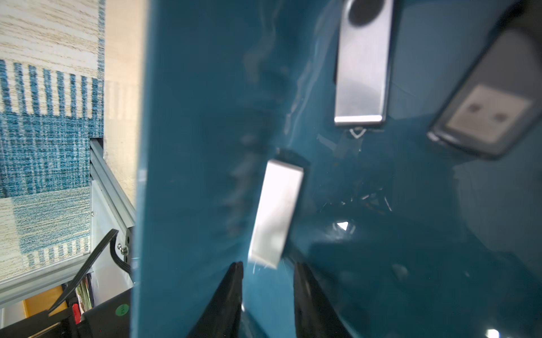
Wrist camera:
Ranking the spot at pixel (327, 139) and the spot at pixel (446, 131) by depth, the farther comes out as the spot at pixel (327, 139).
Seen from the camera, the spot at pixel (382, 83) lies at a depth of 6.6 cm.
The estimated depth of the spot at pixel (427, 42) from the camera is 6.4 cm.
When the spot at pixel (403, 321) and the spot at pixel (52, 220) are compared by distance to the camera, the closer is the spot at pixel (403, 321).
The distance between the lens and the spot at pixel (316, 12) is 8.1 cm.
